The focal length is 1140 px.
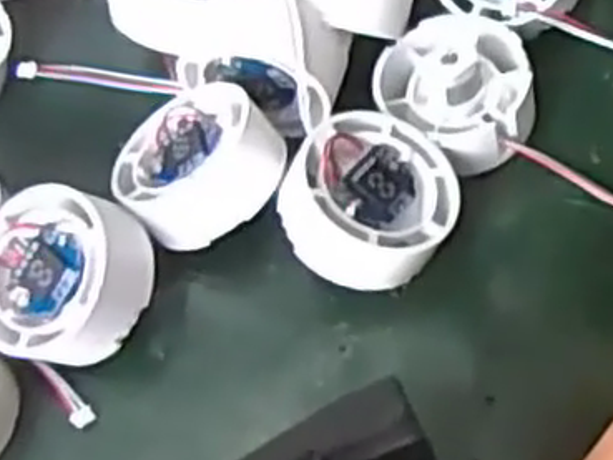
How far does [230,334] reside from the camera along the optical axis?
1.265 ft

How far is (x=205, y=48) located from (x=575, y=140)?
0.13 m

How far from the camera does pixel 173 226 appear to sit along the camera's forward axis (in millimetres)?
381

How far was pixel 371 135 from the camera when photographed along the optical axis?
1.235 ft

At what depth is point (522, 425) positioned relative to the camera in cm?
34.1

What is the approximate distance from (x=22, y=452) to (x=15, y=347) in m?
0.04

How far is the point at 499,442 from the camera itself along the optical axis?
0.34m

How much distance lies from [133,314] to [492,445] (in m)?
0.12

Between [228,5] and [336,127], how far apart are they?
0.198 feet

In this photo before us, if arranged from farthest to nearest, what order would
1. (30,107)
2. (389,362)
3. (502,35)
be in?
(30,107)
(502,35)
(389,362)

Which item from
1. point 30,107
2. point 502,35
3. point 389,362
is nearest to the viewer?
point 389,362

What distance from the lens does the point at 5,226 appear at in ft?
1.26

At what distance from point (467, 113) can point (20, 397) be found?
0.573ft

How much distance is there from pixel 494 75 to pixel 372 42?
0.04 meters

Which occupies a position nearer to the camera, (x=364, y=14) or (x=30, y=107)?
(x=364, y=14)

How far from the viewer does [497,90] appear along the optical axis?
392mm

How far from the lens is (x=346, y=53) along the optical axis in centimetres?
40.6

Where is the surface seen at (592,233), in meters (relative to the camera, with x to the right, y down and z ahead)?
(0.094, 0.001, 0.370)

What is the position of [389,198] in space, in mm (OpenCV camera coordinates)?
(27, -10, 365)

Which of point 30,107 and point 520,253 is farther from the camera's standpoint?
point 30,107

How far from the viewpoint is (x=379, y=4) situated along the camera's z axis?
0.40 metres

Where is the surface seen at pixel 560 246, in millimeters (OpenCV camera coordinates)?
(84, 6, 371)
